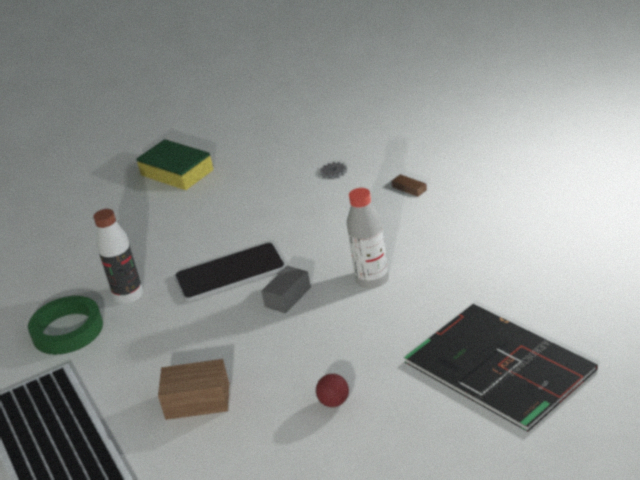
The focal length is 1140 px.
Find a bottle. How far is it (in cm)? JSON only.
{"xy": [366, 240], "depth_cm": 158.7}
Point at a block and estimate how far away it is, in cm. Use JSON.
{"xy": [286, 289], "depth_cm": 161.1}
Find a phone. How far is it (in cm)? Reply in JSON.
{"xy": [229, 272], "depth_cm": 170.5}
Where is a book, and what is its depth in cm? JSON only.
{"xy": [501, 366], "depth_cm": 145.0}
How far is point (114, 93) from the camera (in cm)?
227.2
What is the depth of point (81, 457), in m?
1.418
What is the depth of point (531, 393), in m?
1.403
